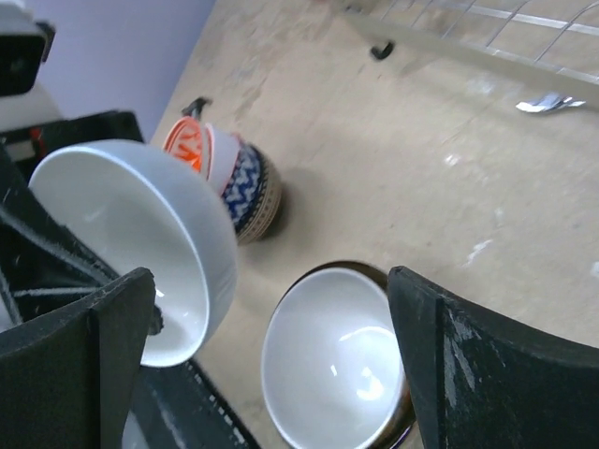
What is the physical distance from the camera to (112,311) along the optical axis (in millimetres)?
106

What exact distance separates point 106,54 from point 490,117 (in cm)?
69.0

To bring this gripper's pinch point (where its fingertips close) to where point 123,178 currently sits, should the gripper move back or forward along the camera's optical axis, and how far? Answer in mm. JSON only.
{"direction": "forward", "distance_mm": 38}

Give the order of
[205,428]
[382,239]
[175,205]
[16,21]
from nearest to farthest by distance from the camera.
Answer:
[175,205]
[16,21]
[382,239]
[205,428]

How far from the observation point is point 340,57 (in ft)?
1.508

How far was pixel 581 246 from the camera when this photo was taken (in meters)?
0.247

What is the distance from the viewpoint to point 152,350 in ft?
0.669

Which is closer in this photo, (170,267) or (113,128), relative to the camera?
(170,267)

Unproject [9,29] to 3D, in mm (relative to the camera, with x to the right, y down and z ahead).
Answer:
(-138, -93, 185)

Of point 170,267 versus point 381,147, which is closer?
point 170,267

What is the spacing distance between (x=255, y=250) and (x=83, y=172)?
10.98 inches

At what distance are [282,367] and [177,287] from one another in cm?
12.3

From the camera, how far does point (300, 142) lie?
0.459 m

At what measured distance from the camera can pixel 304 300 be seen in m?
0.294

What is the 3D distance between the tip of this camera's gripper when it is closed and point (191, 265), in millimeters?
66

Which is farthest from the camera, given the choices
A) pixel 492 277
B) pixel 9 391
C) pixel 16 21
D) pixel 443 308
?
pixel 492 277

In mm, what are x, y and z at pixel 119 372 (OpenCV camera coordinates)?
(-51, 42, 110)

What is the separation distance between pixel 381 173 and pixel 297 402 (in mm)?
204

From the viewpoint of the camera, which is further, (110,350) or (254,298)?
(254,298)

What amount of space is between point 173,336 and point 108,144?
3.86 inches

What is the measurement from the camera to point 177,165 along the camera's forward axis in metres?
0.176

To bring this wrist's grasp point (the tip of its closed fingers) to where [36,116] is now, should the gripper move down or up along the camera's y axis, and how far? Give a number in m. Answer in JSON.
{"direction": "up", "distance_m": 0.080}

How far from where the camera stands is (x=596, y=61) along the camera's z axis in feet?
0.904

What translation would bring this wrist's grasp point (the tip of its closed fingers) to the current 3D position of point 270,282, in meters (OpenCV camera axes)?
(-0.020, 0.042, 0.271)

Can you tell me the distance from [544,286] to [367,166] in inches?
7.02

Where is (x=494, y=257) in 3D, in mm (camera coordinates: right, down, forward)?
(130, 22, 278)

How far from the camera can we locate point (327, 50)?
0.481m
